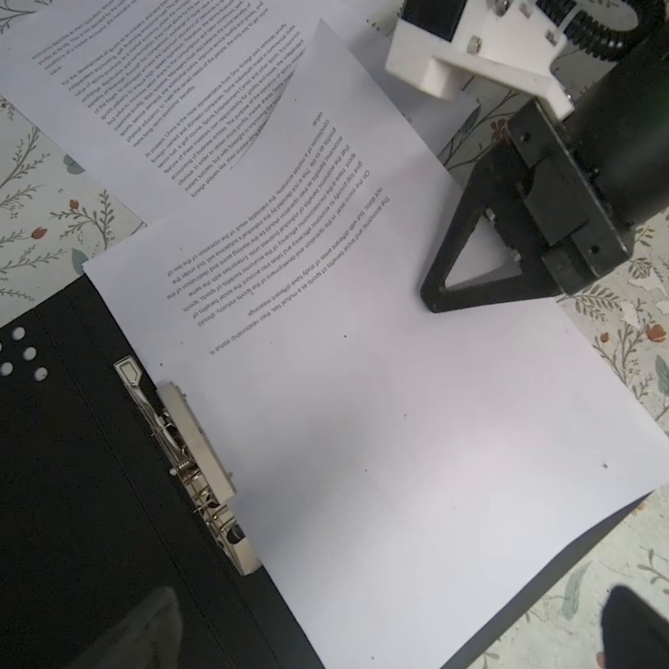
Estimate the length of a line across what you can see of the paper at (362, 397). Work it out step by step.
Physical span ≈ 29.4 cm
Edge pixels: (200, 200), (520, 588)
Span in the image = sqrt((520 - 200)^2 + (588 - 200)^2) = 503 px
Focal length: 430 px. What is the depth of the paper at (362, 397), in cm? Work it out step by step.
Depth = focal length * physical span / span in the image = 430 * 29.4 / 503 = 25.1 cm
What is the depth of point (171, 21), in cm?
32.1
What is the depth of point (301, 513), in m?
0.239
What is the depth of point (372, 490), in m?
0.243
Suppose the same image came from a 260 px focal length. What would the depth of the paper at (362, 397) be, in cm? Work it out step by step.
Depth = focal length * physical span / span in the image = 260 * 29.4 / 503 = 15.2 cm
